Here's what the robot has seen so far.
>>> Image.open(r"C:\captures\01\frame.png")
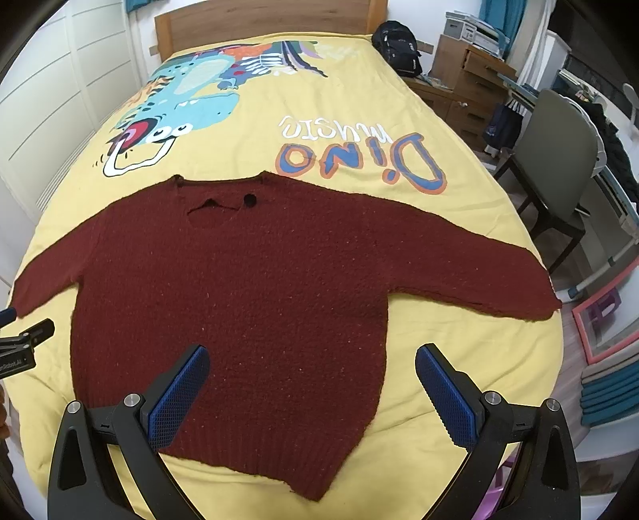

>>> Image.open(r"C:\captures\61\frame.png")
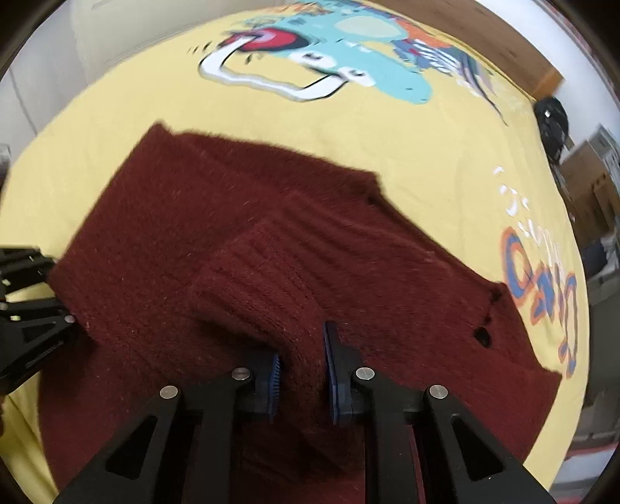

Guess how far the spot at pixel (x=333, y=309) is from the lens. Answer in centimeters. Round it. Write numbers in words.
twelve centimetres
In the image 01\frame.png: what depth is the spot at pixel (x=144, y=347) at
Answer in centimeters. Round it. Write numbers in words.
twenty-six centimetres
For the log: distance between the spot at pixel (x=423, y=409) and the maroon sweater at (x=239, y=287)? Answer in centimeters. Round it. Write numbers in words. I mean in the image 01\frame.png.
twenty-eight centimetres
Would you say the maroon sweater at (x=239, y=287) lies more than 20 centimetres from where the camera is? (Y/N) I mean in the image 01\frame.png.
Y
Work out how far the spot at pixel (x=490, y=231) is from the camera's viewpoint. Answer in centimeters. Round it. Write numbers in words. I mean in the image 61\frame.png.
twenty-two centimetres
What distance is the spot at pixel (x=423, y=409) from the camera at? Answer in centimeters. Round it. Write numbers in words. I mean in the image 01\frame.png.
twenty-five centimetres
